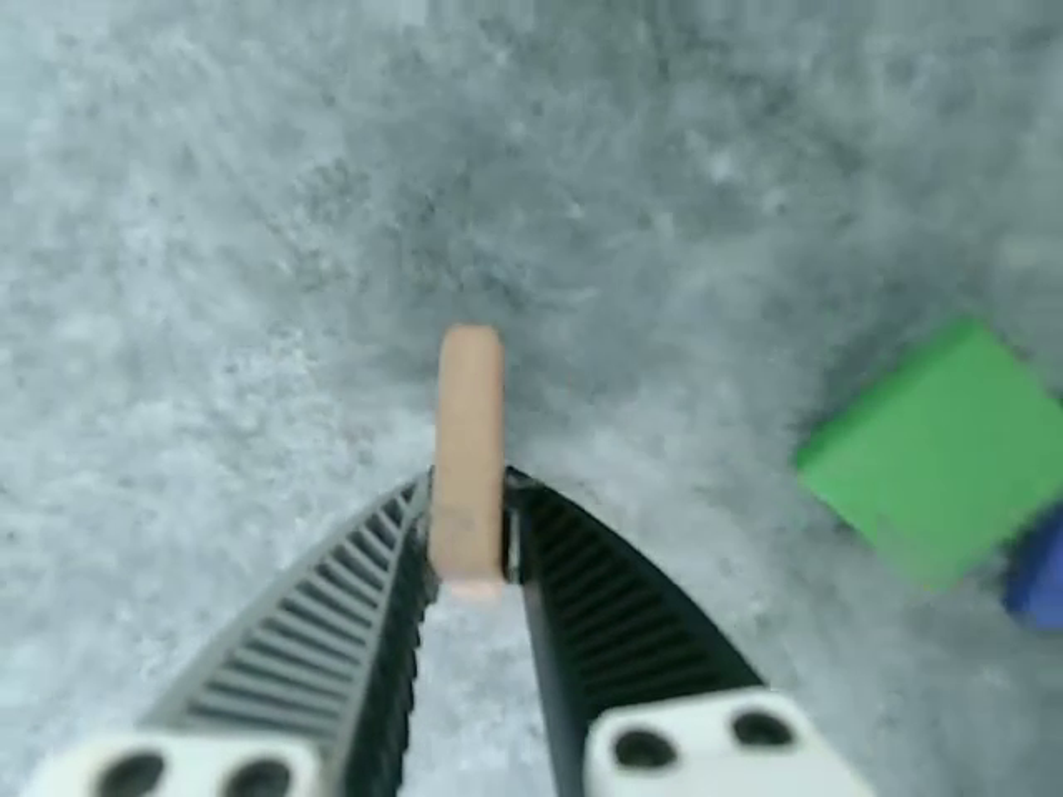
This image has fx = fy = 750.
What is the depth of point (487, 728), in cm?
17.5
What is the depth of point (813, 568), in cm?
15.9
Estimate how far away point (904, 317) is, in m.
0.140
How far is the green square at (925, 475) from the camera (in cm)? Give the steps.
True size ≈ 3.8 cm
Edge pixels: (861, 532), (1035, 380)
Apparent size = √((1035 - 861)² + (532 - 380)²) = 231 px
Distance = focal length × true size / apparent size = 750 × 3.8 / 231 = 12.3 cm
